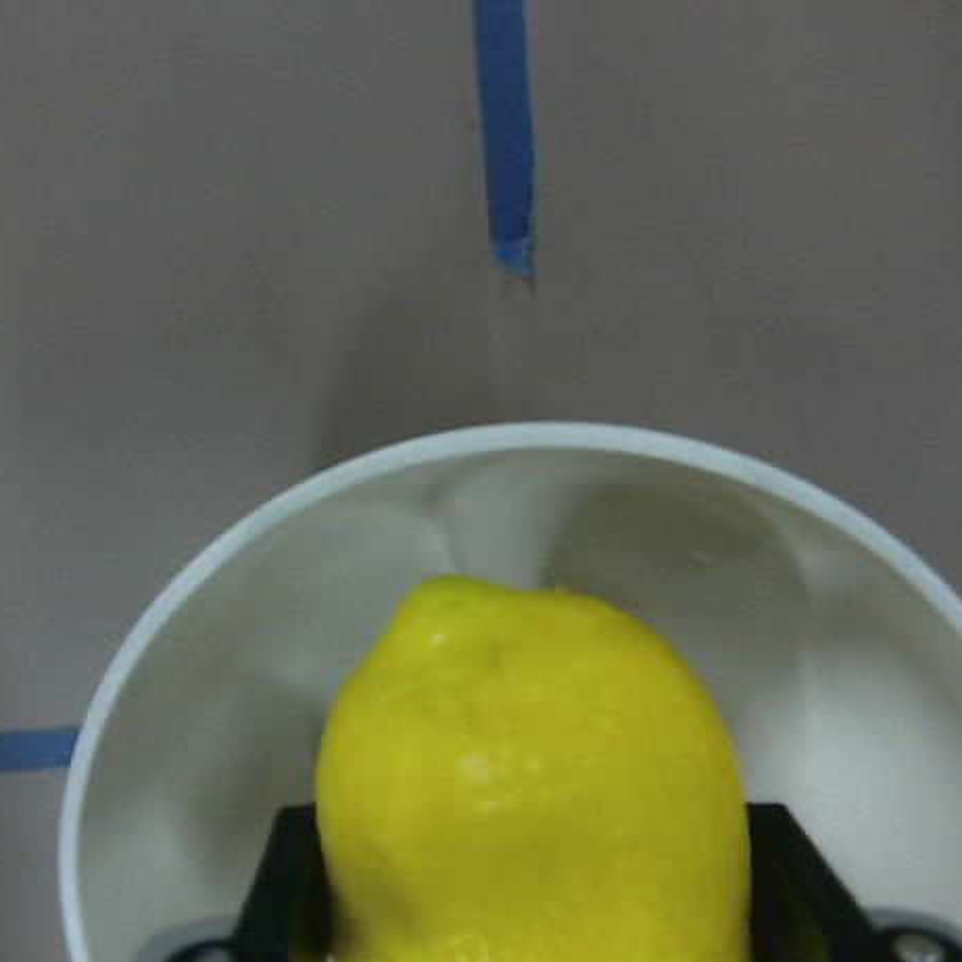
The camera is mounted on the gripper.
In the wrist cam, what up/down offset separates the end effector's pointing axis from the lemon? Looks like 0.6 inches up.
For the next grasp on the bowl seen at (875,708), shift left or shift right? Easy: right.
How far forward of the tool tip is the bowl, along the tool axis? The bowl: 0.6 inches.
